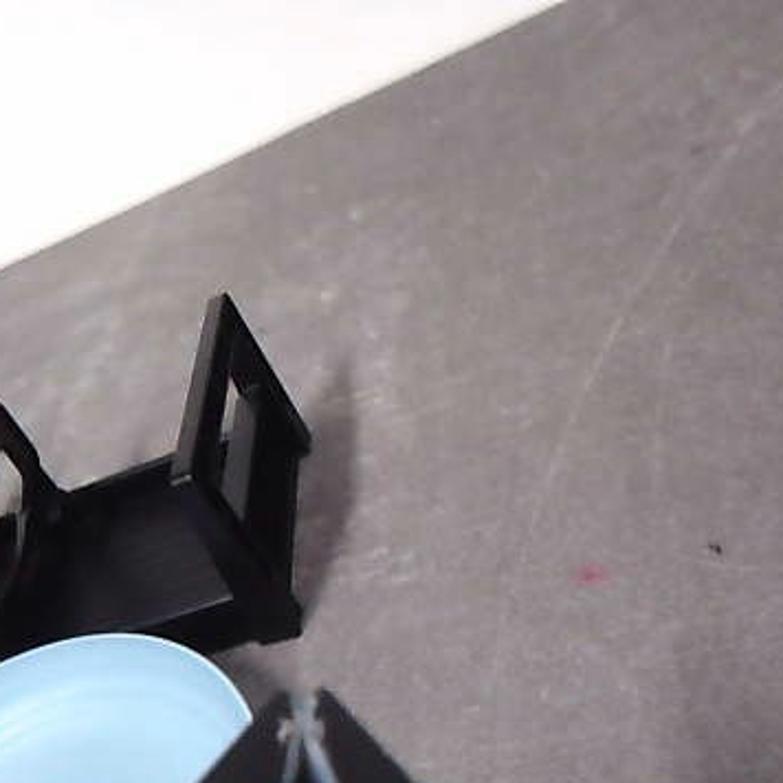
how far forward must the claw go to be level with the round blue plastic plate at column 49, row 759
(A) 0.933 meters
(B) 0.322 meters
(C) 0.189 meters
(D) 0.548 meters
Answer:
(C)
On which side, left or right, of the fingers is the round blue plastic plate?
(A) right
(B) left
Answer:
(B)
